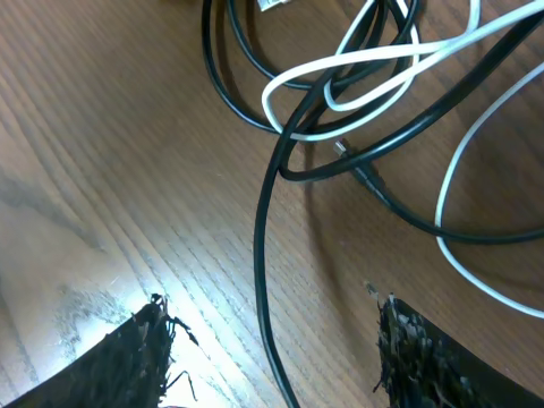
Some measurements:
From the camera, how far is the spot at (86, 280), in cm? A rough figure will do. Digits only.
20
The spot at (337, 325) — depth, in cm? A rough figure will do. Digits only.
19
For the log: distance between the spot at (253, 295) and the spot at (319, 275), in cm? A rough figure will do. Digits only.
4
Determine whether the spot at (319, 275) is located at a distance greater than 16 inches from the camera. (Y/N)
N
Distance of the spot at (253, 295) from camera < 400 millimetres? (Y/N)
Y
